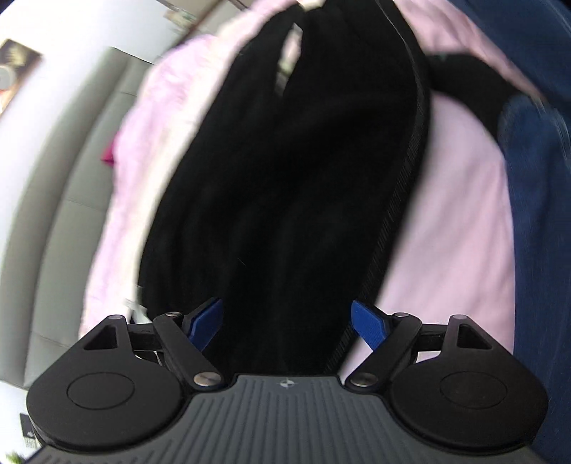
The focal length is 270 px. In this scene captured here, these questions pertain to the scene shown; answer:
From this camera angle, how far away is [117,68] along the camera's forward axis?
982mm

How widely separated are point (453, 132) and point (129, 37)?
5.905 ft

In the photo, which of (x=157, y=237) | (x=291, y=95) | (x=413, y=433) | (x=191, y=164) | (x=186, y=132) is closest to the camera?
(x=413, y=433)

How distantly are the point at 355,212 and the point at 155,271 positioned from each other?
260 mm

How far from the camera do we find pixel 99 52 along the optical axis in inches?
37.36

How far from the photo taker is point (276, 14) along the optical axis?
21.16 inches

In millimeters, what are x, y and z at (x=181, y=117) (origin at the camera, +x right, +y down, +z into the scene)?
(-281, -311, 609)

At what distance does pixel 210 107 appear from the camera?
50.2 centimetres

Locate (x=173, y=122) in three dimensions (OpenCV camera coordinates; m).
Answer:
(-0.315, -0.313, 0.636)

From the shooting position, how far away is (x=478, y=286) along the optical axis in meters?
0.160

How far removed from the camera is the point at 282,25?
48.3 centimetres

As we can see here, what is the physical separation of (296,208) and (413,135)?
0.384ft

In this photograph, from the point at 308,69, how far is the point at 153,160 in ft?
1.739

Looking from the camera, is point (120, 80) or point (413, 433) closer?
point (413, 433)

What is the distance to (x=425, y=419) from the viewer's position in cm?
4.1

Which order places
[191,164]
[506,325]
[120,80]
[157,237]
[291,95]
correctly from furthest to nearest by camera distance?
[120,80]
[191,164]
[157,237]
[291,95]
[506,325]

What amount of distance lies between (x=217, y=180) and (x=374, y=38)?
0.252m

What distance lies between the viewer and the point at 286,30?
0.456 metres

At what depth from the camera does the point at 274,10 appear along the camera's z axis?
59.7 cm

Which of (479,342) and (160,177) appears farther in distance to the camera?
(160,177)

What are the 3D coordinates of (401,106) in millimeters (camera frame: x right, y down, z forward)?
(100, -115, 200)

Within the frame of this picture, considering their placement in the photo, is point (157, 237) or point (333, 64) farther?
point (157, 237)

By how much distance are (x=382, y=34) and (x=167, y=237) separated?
14.49 inches
